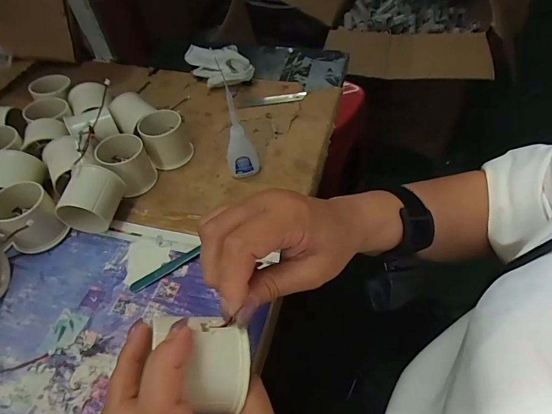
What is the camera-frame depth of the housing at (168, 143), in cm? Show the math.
Edges: (153, 112), (179, 167)
True size across the line of sight ≈ 7.4 cm
Apparent size = √((179 - 153)² + (167 - 112)²) = 61 px
Focal length ≈ 350 px
Depth = focal length · true size / apparent size = 350 · 7.4 / 61 = 42.5 cm
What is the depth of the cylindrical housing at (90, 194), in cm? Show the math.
Edges: (106, 168), (76, 229)
True size across the line of sight ≈ 7.0 cm
Apparent size = √((106 - 76)² + (229 - 168)²) = 68 px
Depth = focal length · true size / apparent size = 350 · 7.0 / 68 = 36.0 cm
